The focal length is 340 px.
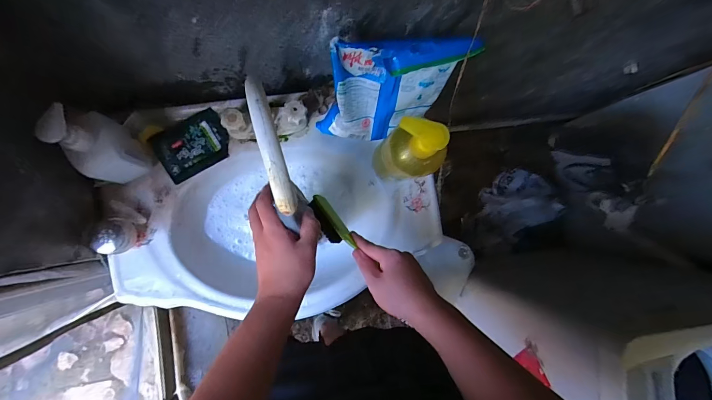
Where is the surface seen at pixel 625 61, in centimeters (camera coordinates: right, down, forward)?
(62.3, -32.1, 79.4)

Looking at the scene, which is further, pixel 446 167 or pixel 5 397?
pixel 5 397

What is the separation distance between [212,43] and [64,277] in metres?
0.554

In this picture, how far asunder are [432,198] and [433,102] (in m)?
0.187

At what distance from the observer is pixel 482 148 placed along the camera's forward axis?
1333mm

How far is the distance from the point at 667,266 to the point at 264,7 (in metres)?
1.360

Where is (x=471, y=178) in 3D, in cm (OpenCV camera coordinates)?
(45.3, -8.6, 134.2)

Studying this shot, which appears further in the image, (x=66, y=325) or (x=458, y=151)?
(x=458, y=151)

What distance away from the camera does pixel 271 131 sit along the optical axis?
37.8 centimetres

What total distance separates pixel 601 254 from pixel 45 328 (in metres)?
1.626

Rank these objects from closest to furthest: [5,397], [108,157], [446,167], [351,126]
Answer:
[108,157] < [351,126] < [446,167] < [5,397]

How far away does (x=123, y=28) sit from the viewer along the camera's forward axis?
41.5 centimetres

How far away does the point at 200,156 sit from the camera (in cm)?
60.4

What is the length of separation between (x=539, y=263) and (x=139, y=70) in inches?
60.34

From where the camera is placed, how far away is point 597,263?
1299mm

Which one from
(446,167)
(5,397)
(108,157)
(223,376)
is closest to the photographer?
(223,376)

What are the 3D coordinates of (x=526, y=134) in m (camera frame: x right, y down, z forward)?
(0.730, -0.281, 1.474)

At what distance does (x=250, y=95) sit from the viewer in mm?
387

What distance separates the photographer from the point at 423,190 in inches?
26.03

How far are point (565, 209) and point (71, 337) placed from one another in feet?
6.122

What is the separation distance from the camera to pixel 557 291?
4.724 feet

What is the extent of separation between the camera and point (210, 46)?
1.545 ft

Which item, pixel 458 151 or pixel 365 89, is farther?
pixel 458 151
